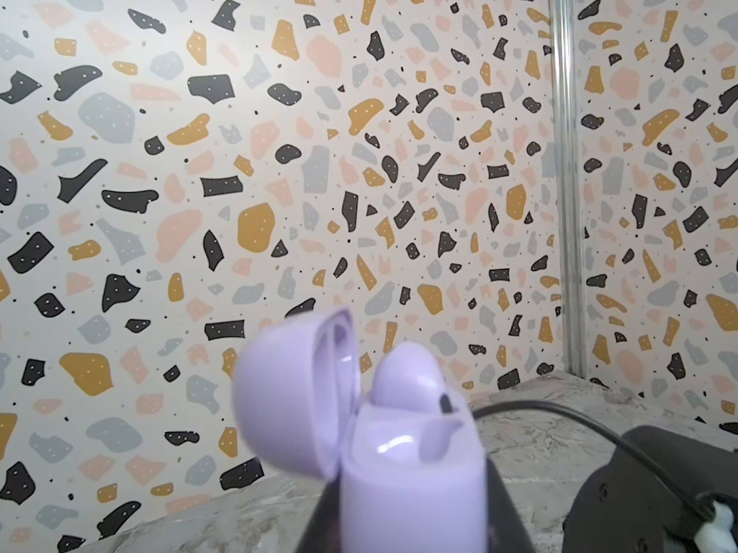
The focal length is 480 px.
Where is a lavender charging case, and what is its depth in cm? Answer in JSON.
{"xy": [402, 551], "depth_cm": 6.5}
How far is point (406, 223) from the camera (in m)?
0.819
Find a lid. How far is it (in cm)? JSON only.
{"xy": [297, 380], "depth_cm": 7.5}
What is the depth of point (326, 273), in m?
0.745
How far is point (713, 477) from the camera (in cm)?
15.2
